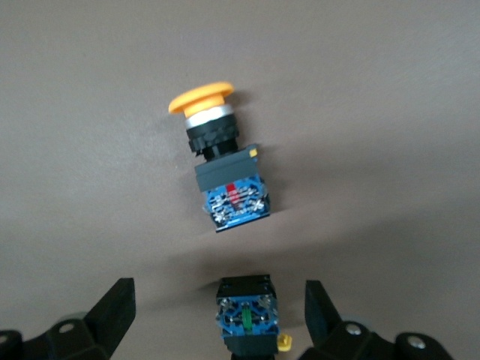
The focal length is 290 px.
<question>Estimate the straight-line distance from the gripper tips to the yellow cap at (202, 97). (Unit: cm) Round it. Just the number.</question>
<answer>11</answer>
